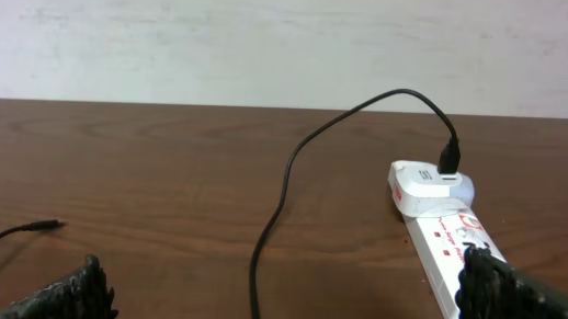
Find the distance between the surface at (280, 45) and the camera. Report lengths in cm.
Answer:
Its depth is about 57.2 cm.
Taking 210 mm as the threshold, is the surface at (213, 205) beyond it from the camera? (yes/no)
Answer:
Yes.
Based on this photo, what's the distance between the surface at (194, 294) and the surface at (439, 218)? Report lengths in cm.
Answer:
Somewhere around 23.0 cm.
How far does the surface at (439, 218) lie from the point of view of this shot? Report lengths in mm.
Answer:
Roughly 335 mm.
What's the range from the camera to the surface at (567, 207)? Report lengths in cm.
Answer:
40.4 cm from the camera.
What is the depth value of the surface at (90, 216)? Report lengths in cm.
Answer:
36.5 cm or so.
